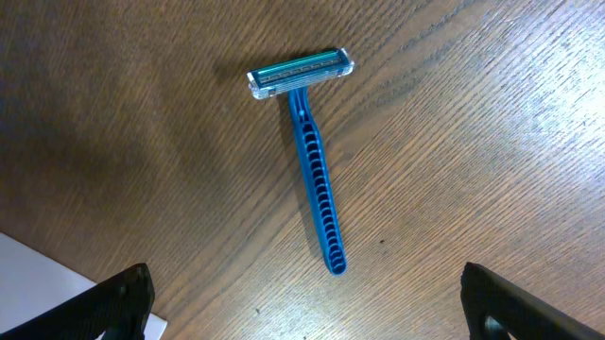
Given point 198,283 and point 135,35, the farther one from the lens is point 198,283.
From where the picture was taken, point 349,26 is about 12.8 cm away.
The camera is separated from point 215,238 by 17.8 cm.
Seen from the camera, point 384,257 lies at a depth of 17.5 cm.
